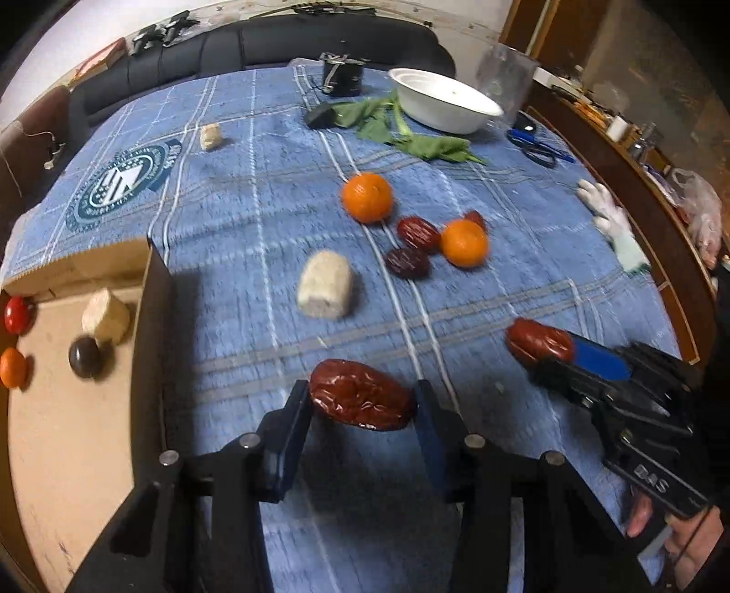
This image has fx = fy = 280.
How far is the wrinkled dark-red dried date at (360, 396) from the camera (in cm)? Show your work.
Physical size ≈ 2.4 cm
Edges: (353, 425), (369, 366)
Apparent size = √((369 − 353)² + (425 − 366)²) = 61 px
Depth = focal length × physical size / apparent size = 280 × 2.4 / 61 = 11.0 cm
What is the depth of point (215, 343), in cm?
13.4
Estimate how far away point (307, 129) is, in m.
0.235
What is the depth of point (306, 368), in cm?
13.6
